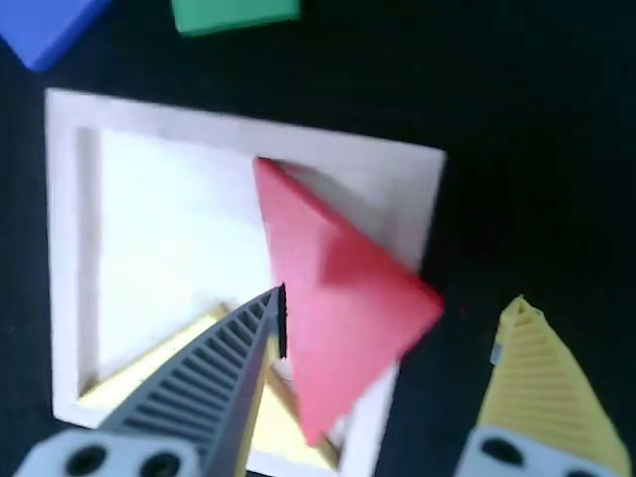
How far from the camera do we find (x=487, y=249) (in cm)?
13.7

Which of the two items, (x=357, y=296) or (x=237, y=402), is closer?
(x=237, y=402)

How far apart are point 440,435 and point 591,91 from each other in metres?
0.117

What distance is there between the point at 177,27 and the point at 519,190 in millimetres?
111

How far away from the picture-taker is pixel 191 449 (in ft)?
0.234

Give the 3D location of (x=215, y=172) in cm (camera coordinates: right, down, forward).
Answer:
(-3.0, -1.9, 14.5)

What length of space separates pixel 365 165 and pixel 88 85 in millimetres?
92

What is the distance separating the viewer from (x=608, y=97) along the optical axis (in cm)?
12.1

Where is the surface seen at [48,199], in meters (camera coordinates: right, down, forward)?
(-0.090, -0.012, 0.158)

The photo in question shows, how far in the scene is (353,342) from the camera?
137mm

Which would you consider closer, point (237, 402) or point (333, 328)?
point (237, 402)

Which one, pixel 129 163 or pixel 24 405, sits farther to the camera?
pixel 24 405

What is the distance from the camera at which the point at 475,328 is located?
0.144m

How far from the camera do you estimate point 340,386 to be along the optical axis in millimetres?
142

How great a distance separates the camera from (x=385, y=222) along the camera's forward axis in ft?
0.459

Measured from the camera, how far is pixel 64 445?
7.0 centimetres

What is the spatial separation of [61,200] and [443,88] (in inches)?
4.97
